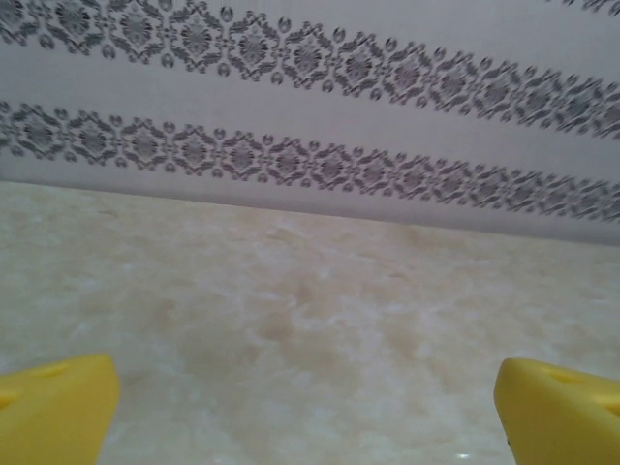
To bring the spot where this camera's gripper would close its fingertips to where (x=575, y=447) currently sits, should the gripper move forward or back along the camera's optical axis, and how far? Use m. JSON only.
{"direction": "back", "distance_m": 0.026}

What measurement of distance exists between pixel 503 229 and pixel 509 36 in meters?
0.29

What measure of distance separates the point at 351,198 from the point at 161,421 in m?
0.37

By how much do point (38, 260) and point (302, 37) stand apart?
366mm

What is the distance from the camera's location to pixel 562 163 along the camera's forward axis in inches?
21.05

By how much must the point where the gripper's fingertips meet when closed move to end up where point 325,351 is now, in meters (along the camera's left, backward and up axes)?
(-0.021, -0.280, -0.079)

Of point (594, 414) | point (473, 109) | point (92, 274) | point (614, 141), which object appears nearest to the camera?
point (594, 414)

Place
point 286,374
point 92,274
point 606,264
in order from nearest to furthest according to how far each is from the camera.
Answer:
point 286,374, point 92,274, point 606,264

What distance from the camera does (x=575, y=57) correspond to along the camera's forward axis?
44.4 centimetres

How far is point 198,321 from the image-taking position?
14.72 inches

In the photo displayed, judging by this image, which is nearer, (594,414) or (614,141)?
(594,414)

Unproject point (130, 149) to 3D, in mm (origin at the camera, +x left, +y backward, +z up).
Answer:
(216, -472, 107)

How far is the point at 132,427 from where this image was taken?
28.8 cm

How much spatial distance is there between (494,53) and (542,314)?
0.32 meters

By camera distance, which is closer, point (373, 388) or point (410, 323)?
point (373, 388)

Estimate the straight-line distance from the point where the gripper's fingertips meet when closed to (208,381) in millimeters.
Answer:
265

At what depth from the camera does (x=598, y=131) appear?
50.7 centimetres

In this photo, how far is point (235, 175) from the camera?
509mm

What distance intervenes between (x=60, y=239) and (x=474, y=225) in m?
0.57

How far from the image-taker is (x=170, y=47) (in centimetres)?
40.3

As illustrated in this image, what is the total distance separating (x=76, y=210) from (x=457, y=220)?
1.749 ft

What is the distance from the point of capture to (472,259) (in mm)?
532

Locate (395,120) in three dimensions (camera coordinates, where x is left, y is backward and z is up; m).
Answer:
(-0.115, -0.478, 0.145)

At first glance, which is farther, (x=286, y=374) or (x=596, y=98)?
(x=596, y=98)

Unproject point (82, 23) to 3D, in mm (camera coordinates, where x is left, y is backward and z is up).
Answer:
(224, -382, 215)

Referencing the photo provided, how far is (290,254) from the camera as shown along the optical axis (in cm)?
47.2

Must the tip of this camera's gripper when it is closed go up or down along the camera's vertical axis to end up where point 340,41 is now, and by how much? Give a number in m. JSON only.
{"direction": "up", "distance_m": 0.247}
